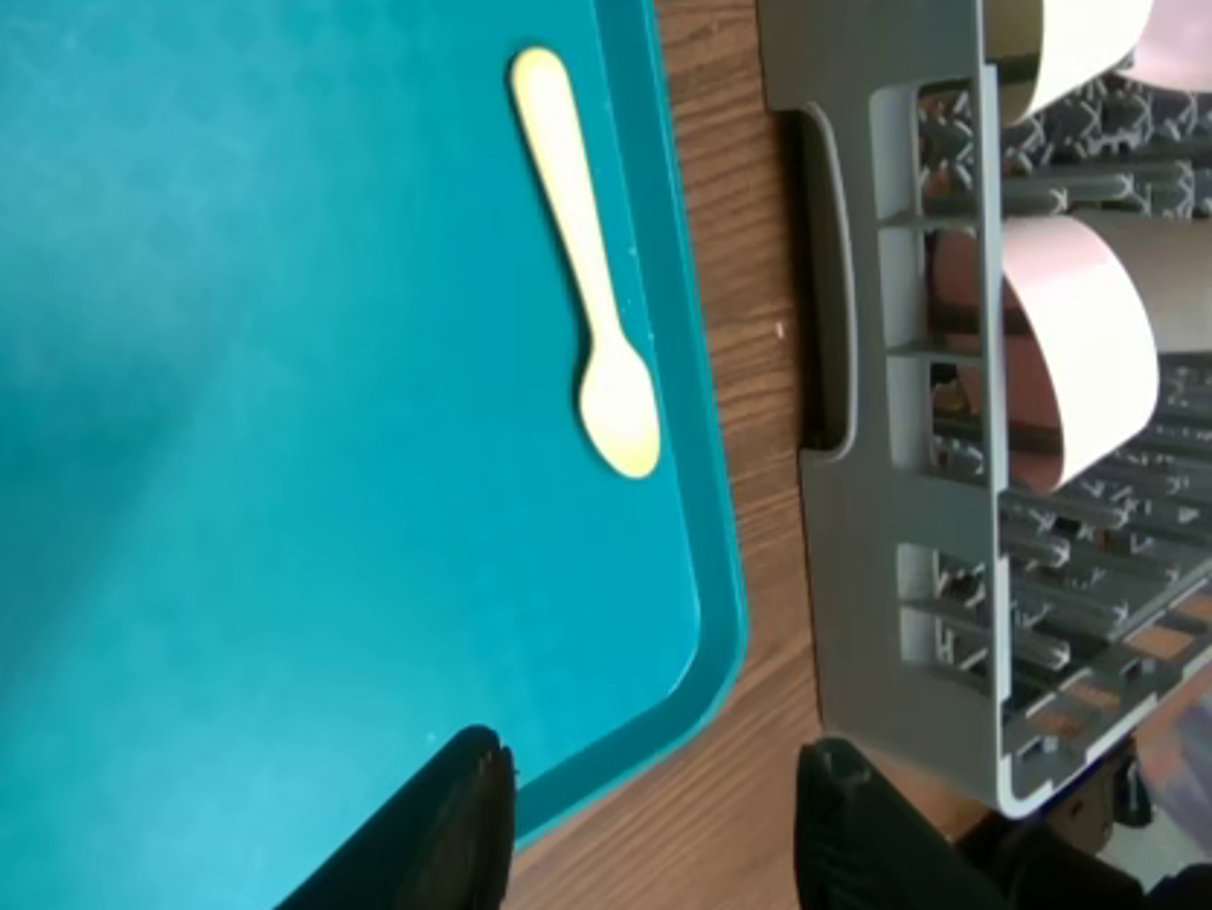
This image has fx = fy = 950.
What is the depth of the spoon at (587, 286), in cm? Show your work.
Physical span ≈ 16.2 cm
Endpoints: (529, 51), (635, 477)
Apparent span = √((635 − 529)² + (477 − 51)²) = 439 px
Depth = focal length × physical span / apparent span = 950 × 16.2 / 439 = 35.1 cm
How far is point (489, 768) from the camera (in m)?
0.085
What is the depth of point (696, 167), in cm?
38.7
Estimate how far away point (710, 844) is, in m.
0.457
